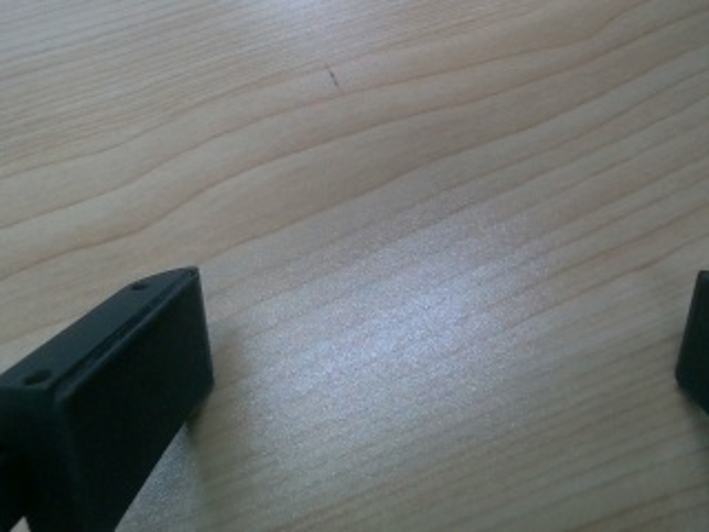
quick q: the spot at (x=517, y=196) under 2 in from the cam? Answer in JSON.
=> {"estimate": false}
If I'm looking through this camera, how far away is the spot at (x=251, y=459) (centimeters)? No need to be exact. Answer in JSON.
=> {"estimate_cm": 10}
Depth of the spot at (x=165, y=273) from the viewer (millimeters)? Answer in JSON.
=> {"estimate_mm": 88}
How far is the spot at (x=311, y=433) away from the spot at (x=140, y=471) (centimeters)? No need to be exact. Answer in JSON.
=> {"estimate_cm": 3}
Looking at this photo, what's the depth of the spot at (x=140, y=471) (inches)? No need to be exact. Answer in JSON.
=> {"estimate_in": 3}
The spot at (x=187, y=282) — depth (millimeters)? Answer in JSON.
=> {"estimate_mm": 84}
